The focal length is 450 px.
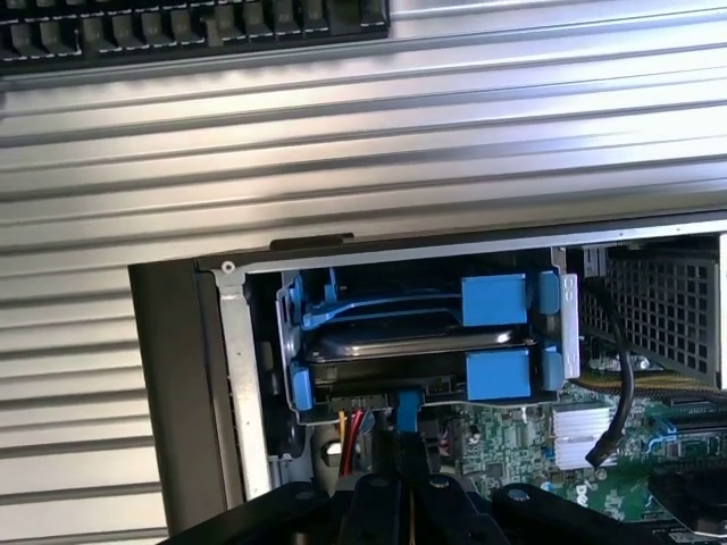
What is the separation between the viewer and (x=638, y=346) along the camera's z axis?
228 millimetres

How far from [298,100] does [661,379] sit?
0.30m

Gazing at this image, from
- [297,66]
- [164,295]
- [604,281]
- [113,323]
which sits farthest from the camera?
[113,323]

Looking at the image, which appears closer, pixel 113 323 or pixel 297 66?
pixel 297 66

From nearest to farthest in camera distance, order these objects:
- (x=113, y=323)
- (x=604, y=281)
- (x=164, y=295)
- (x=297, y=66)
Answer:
(x=164, y=295)
(x=604, y=281)
(x=297, y=66)
(x=113, y=323)

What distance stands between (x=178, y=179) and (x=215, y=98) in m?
0.07

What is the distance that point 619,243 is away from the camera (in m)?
0.19

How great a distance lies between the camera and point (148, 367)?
0.18 m

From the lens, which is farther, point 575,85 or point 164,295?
point 575,85

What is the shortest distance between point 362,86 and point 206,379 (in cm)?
24.7

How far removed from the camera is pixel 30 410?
36.0 cm

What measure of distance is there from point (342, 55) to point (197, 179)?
143mm

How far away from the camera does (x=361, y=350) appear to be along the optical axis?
0.19 meters

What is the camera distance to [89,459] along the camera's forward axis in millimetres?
364

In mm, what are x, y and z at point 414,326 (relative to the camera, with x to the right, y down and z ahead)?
(24, 22, 205)

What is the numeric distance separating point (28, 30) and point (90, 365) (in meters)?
0.24

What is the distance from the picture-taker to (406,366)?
19.2 centimetres

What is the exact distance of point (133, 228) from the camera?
1.128ft

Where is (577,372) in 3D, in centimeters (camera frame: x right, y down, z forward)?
(9.0, 4.0, 18.7)

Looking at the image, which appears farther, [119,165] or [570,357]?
[119,165]

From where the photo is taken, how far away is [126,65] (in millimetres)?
328

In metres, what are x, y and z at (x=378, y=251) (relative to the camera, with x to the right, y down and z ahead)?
(0.006, -0.010, 0.168)

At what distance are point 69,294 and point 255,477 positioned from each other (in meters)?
0.26
